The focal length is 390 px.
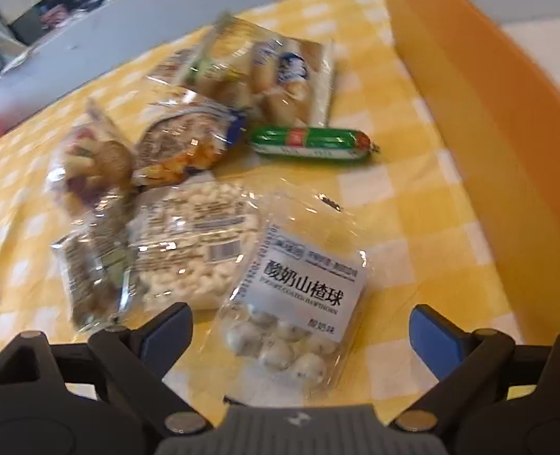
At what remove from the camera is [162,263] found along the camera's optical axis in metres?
0.223

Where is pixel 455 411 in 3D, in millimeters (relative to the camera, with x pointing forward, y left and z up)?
(60, -31, -33)

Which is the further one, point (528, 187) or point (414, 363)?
point (414, 363)

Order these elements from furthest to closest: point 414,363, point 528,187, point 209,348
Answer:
point 209,348
point 414,363
point 528,187

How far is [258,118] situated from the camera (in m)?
0.282

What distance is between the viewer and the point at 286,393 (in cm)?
18.0

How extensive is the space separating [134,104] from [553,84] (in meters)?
0.422

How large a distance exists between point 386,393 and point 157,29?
1743 millimetres

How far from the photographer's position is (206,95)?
0.890 feet

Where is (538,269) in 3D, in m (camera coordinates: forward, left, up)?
(0.123, -0.095, -0.016)

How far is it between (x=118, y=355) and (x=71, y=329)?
0.212 m

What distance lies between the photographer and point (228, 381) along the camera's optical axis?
0.192 metres

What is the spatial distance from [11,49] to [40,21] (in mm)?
218

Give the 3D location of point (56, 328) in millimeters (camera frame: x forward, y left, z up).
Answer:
(257, 169, -77)

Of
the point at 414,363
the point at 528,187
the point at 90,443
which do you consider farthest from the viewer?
the point at 414,363

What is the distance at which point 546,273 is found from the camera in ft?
0.379

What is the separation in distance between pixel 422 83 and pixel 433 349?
20.0 centimetres

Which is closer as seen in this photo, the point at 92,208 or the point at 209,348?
the point at 209,348

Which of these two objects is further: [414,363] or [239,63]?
[239,63]

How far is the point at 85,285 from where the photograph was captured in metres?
0.228

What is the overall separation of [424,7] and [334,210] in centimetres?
12.8

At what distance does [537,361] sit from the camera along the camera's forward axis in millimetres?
76

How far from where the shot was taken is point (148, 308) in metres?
0.228
